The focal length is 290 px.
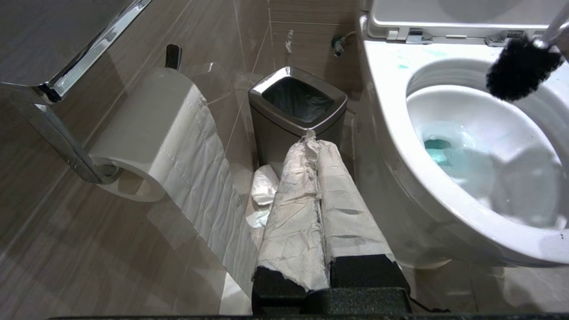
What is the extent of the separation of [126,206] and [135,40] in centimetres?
17.9

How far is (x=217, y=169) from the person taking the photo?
0.325 m

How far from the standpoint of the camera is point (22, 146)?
8.07 inches

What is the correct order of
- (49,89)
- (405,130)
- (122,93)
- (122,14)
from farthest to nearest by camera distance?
(405,130), (122,93), (122,14), (49,89)

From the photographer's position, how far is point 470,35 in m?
0.610

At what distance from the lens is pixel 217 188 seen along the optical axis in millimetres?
330

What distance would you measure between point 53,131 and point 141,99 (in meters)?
0.074

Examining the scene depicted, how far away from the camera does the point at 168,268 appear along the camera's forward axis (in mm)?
427

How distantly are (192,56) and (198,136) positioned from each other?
0.230 m

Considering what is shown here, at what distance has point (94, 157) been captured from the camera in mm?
194

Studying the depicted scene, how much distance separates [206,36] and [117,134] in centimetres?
34.3

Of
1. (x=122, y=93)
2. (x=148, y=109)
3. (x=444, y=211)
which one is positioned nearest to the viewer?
(x=148, y=109)

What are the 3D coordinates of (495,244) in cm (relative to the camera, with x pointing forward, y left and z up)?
(36.2, -26.4, -10.4)

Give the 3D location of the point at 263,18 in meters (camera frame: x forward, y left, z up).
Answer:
(0.925, 0.067, 0.454)

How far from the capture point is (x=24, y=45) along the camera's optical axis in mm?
157

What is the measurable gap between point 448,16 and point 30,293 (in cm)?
75.0

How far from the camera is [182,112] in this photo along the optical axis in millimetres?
246

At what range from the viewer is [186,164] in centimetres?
25.2

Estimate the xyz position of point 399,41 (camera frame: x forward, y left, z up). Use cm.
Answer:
(63.5, -24.9, 26.3)

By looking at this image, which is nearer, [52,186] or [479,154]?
[52,186]

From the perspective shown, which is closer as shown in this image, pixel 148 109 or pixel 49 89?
pixel 49 89

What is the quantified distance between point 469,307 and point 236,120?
2.461ft

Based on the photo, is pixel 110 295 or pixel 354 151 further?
pixel 354 151
